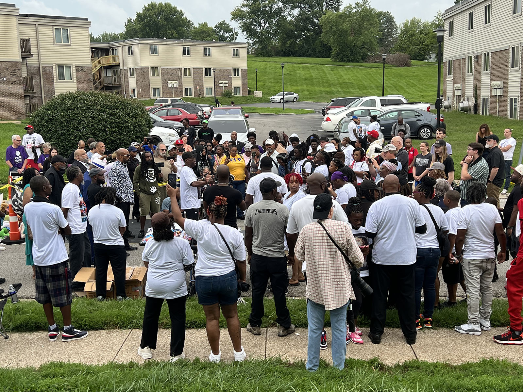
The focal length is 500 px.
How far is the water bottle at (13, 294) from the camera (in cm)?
659.8
